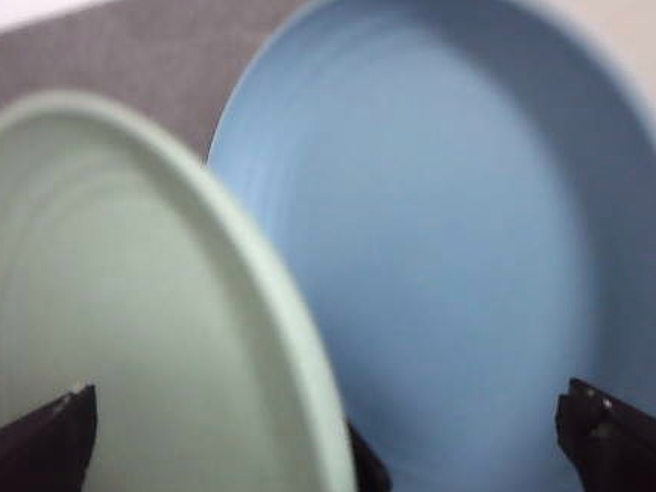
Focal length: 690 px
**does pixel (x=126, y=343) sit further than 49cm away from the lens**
Nope.

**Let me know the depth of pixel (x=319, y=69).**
27.1cm.

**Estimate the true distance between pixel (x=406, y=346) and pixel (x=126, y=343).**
10.5cm.

